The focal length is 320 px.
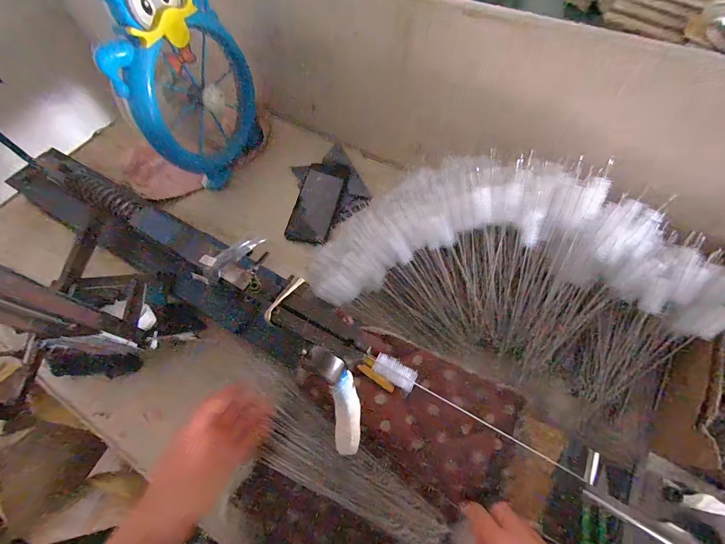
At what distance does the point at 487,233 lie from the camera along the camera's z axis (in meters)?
0.369

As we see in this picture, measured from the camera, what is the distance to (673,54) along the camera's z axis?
0.319 metres

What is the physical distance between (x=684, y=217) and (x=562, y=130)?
0.705ft

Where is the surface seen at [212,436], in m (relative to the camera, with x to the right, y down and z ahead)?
(-0.159, 0.175, 0.336)

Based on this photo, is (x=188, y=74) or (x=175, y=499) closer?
(x=175, y=499)

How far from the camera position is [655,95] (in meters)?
0.348

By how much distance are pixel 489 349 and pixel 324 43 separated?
575 mm

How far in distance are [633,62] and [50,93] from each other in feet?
3.574

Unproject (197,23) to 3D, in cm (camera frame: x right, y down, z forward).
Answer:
(-25.9, -38.8, 49.7)

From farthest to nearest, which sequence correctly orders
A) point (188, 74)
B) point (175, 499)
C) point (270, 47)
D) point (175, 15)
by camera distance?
point (270, 47), point (188, 74), point (175, 15), point (175, 499)

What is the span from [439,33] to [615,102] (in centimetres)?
23.3

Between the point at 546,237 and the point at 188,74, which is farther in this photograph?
the point at 188,74

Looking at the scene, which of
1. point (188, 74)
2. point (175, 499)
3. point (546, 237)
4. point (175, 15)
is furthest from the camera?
point (188, 74)

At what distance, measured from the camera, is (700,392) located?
346mm

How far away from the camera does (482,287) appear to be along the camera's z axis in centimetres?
40.8

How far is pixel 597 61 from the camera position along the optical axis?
0.348 meters

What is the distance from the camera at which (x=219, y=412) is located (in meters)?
0.347

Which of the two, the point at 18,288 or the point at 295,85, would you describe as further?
the point at 295,85

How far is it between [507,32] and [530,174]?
0.609ft

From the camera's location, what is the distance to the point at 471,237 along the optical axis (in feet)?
1.239

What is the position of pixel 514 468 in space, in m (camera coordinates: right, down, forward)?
(0.167, 0.216, 0.349)

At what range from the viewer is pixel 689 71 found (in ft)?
1.053

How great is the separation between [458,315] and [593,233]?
0.183 meters
